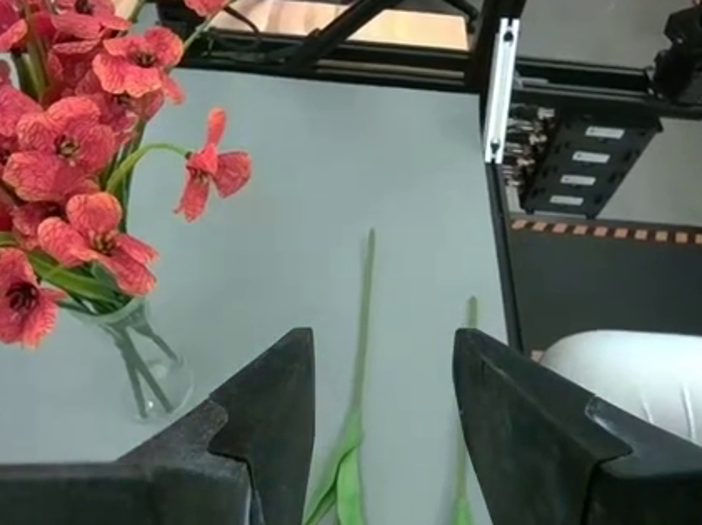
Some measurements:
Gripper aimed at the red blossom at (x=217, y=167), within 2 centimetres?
no
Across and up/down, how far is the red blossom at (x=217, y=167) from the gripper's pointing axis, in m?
Go 0.049 metres left and 0.024 metres up.
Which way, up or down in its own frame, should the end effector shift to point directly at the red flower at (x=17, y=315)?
It's down.
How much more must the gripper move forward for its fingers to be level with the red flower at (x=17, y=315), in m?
Something like 0.064 metres.
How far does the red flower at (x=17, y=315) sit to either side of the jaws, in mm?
Around 116 millimetres left.
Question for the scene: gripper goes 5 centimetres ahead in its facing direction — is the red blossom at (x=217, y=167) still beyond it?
yes
